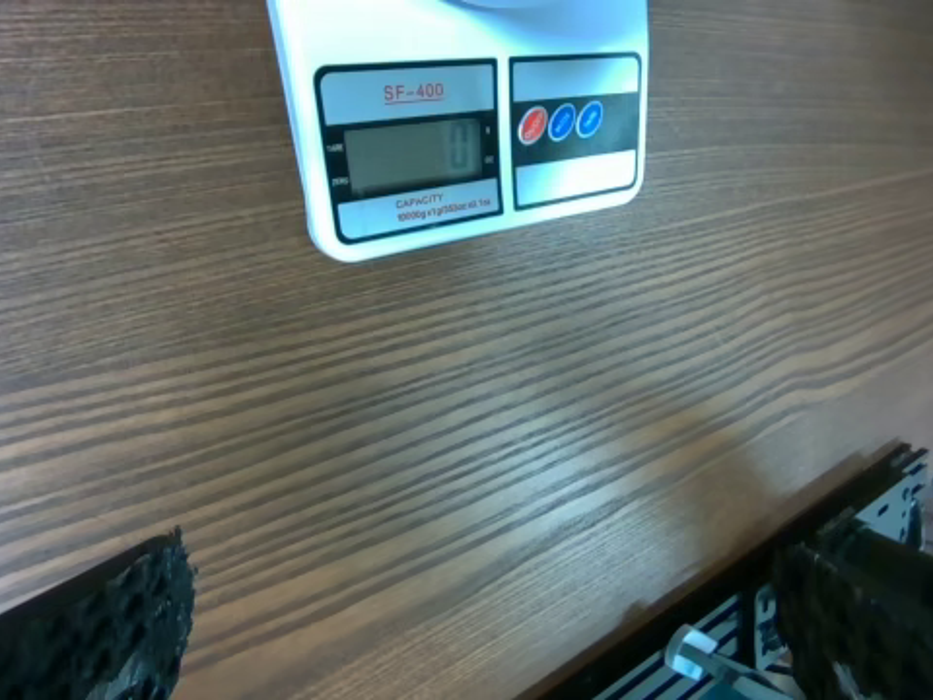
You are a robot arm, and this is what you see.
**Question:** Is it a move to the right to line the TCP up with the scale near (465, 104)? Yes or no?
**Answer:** No

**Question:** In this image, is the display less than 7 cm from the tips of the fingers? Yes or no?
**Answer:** No

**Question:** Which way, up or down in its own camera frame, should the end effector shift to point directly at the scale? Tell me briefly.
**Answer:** The gripper should go up.

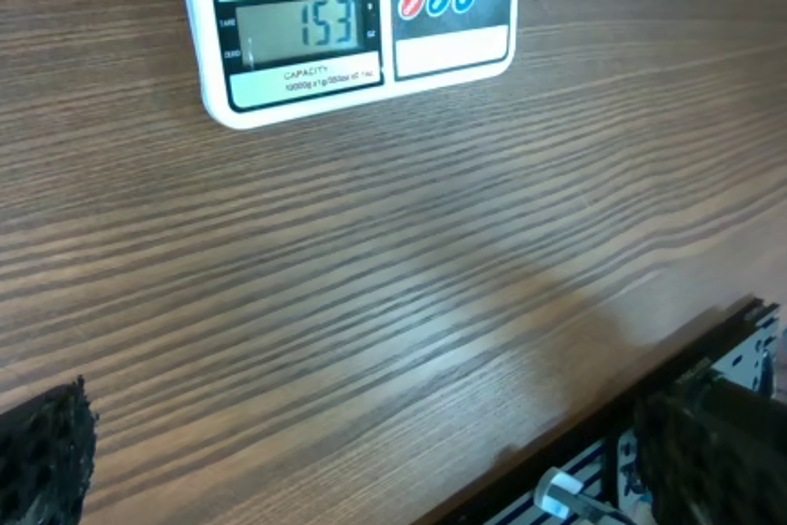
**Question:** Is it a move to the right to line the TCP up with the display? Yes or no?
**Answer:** No

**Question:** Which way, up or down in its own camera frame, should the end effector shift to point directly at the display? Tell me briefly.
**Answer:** The gripper should go up.

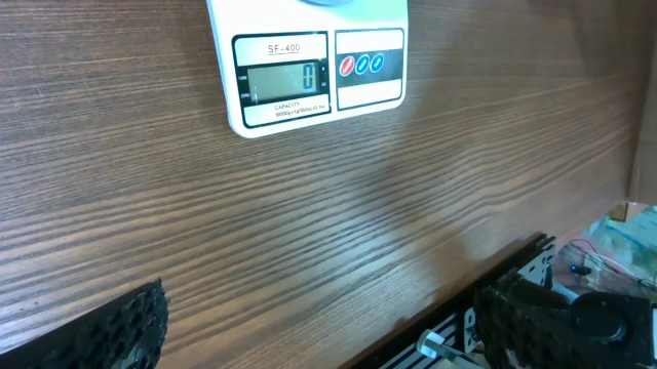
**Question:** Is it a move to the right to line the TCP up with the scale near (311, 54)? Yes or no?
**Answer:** No

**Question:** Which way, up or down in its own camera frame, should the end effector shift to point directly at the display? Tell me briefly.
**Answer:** The gripper should go up.

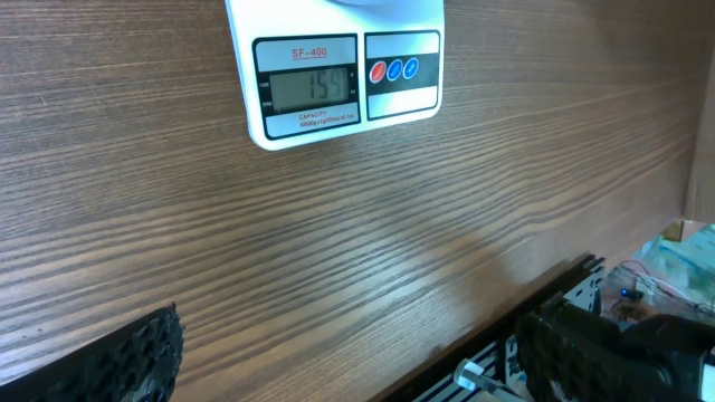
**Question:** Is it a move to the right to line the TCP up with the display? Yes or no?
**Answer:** No

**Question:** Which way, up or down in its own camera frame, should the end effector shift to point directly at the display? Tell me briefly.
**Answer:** The gripper should go up.

